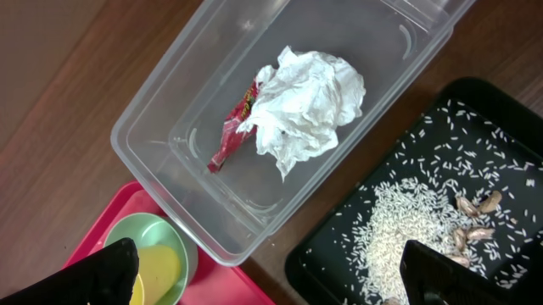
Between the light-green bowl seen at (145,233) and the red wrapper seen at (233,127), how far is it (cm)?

Somewhere around 17.8 centimetres.

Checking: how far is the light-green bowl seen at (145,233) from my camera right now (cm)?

About 34.9 centimetres from the camera.

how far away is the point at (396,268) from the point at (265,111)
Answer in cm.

roughly 21.8 centimetres

